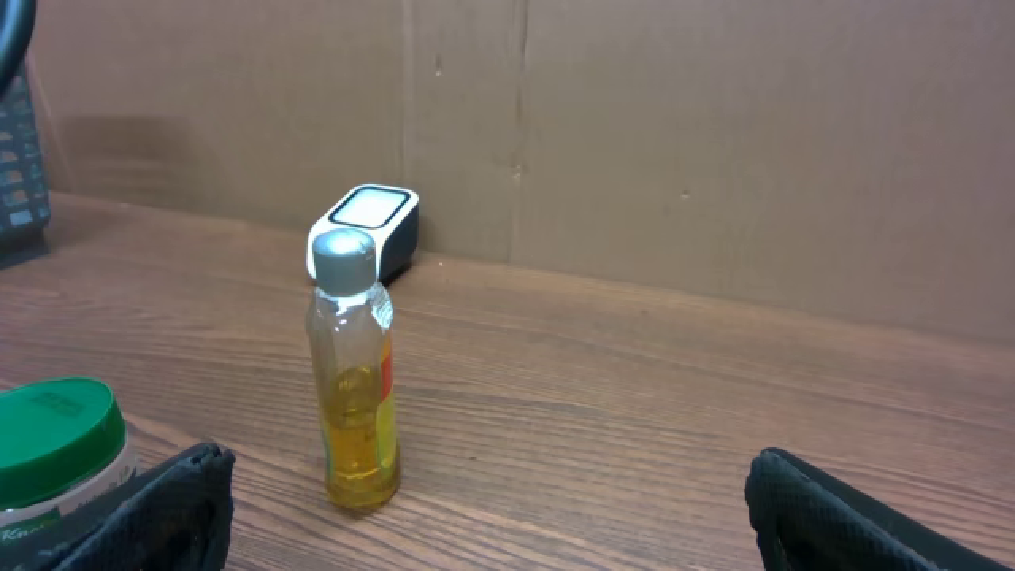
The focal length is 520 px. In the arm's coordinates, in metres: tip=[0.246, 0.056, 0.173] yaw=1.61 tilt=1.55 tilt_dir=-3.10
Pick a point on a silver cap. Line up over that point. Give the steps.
Silver cap: at (344, 262)
Spot straight below the gripper: below the image
Error right in the image ≈ -0.078 m
Error up in the image ≈ 0.161 m
Image right, in the arm's axes = (cos(yaw), sin(yaw)) = (cos(1.61), sin(1.61)) = (-0.039, 0.999)
Image up, in the arm's axes = (-sin(yaw), cos(yaw)) = (-0.999, -0.039)
Move = error right × image right + error up × image up = -0.078 × (-0.039, 0.999) + 0.161 × (-0.999, -0.039) = (-0.158, -0.084) m
New position = tip + move = (0.246, 0.056) + (-0.158, -0.084) = (0.088, -0.028) m
Length of the move = √((-0.158)² + (-0.084)²) = 0.179 m
Lined up already (within 0.02 m)? 0.179 ≥ 0.02, so no
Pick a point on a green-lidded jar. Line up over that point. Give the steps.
Green-lidded jar: at (57, 436)
Spot straight below the gripper: below the image
Error right in the image ≈ -0.199 m
Error up in the image ≈ 0.107 m
Image right, in the arm's axes = (cos(yaw), sin(yaw)) = (cos(1.61), sin(1.61)) = (-0.039, 0.999)
Image up, in the arm's axes = (-sin(yaw), cos(yaw)) = (-0.999, -0.039)
Move = error right × image right + error up × image up = -0.199 × (-0.039, 0.999) + 0.107 × (-0.999, -0.039) = (-0.099, -0.203) m
New position = tip + move = (0.246, 0.056) + (-0.099, -0.203) = (0.147, -0.147) m
Length of the move = √((-0.099)² + (-0.203)²) = 0.226 m
Lined up already (within 0.02 m)? 0.226 ≥ 0.02, so no
